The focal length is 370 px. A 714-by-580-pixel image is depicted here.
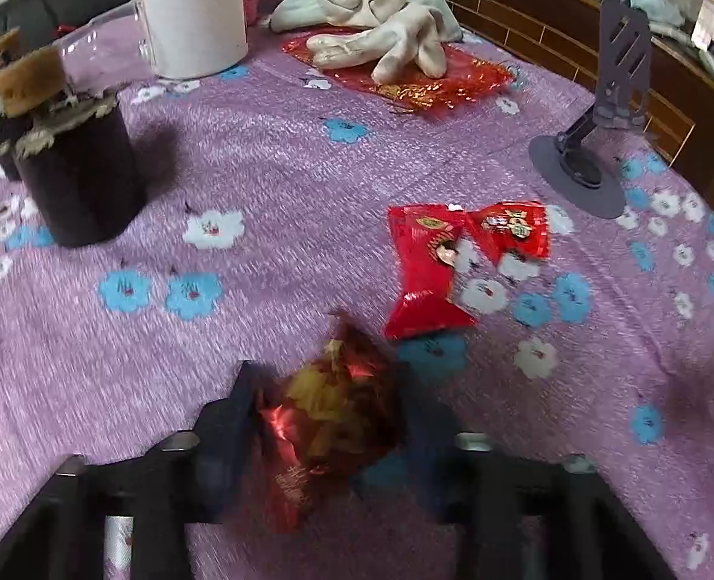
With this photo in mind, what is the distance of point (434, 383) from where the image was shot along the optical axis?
13.0 centimetres

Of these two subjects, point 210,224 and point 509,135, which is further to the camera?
point 509,135

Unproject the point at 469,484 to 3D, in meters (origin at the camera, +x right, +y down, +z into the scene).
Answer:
(0.025, 0.042, 0.070)

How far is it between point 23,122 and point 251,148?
0.118m

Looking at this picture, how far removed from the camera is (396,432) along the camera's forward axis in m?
0.102

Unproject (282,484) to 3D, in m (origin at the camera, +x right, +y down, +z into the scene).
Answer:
(-0.020, 0.055, 0.092)

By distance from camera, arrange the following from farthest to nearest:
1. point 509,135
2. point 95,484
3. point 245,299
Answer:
point 509,135 → point 245,299 → point 95,484

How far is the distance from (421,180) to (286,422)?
130 mm

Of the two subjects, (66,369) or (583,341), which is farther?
(583,341)

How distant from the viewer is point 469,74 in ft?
0.778

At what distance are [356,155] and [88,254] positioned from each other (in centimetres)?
13.7

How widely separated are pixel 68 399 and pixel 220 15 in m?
0.263

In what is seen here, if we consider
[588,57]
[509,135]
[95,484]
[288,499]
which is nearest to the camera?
[95,484]

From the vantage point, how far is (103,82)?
0.225m

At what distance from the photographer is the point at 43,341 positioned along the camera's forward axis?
0.113 metres

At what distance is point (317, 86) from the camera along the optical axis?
0.750 feet

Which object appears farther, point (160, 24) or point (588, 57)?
point (588, 57)

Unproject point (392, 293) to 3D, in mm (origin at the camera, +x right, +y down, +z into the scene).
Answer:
(14, 1, 149)

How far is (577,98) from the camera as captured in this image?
0.244 meters

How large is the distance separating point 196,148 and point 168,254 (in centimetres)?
6.8

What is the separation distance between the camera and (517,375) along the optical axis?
135mm

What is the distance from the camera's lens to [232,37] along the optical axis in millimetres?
225

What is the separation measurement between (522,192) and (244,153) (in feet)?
0.469
